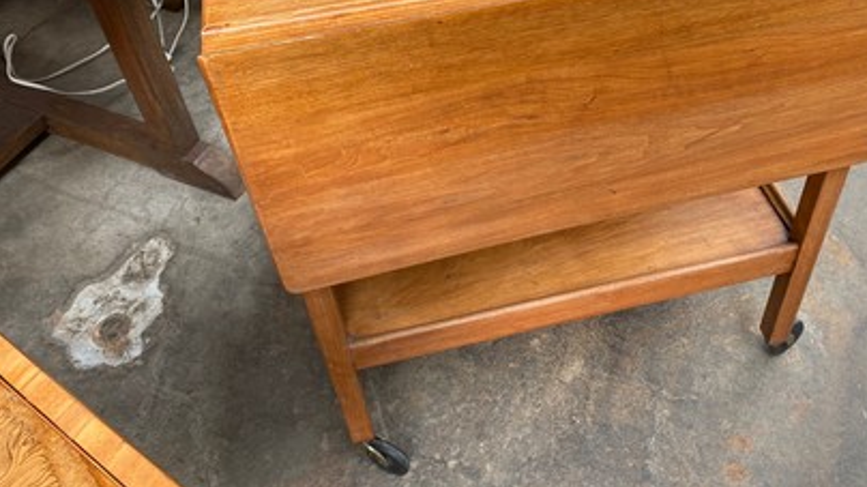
[request] Which is closer: the trolley lower shelf located at (569, 286), the wooden table leg located at (131, 56)? Format: JSON
[reply] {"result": "trolley lower shelf"}
[request] Tell me how far into the scene the spot at (234, 11) sits, measured from the camera. I need it in m. Format: JSON
[reply] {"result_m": 0.84}
[request] Looking at this photo, is the spot at (503, 391) or the spot at (222, 181) farther from where the picture was taken? Format: JSON
[reply] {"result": "spot at (222, 181)"}
[request] How far is the spot at (451, 48) from me, looking through this camera in m? Format: JSON
[reply] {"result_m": 0.85}
[request] What's the 3D distance the wooden table leg located at (131, 56) to the trolley lower shelf located at (569, 286) in m? Format: JSON
[reply] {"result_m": 0.70}
